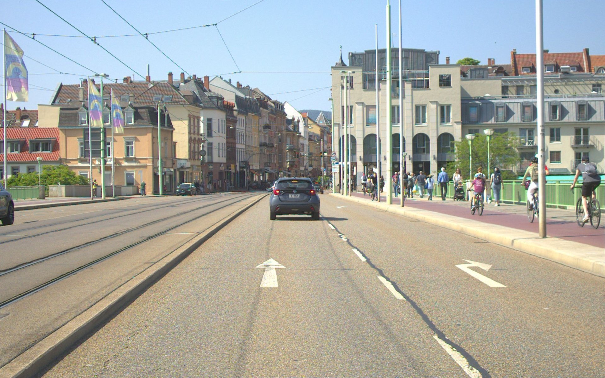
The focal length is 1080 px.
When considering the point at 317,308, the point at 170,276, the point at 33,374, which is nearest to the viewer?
the point at 33,374

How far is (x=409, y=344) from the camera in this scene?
9664 millimetres

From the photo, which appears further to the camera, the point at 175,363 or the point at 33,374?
the point at 175,363

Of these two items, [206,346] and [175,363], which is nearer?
[175,363]

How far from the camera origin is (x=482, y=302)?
42.5 ft

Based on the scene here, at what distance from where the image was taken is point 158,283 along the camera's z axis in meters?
14.8

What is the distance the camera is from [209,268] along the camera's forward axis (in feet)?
56.7

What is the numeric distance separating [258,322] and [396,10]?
44.9 meters

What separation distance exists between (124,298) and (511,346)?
15.1ft

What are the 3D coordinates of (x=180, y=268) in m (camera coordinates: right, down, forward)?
(-1.90, 1.32, 17.10)

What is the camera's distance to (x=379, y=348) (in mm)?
9447

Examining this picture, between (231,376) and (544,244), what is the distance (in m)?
13.4

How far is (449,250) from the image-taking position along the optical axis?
21912mm

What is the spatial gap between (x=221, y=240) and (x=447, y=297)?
11.5 meters

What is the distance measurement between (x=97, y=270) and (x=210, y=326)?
5.85 meters

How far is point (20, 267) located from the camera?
16658mm

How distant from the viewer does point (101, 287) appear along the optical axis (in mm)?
13490

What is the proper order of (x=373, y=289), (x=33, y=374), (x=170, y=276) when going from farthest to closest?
(x=170, y=276), (x=373, y=289), (x=33, y=374)

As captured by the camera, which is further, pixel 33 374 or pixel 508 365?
pixel 508 365

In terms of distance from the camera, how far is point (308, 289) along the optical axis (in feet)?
46.7

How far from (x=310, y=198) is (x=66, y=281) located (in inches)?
870

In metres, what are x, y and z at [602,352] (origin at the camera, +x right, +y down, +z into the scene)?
(2.58, 1.42, 9.24)

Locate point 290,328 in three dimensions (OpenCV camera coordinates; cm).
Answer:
(-10, 140, 1061)
